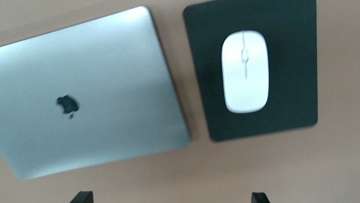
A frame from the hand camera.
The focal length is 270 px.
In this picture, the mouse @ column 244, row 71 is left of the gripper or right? right
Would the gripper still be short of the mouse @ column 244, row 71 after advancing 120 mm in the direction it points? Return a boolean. true
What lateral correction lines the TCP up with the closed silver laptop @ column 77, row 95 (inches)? left by 5.8 in
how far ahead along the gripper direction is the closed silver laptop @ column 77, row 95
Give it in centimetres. about 21.2 cm
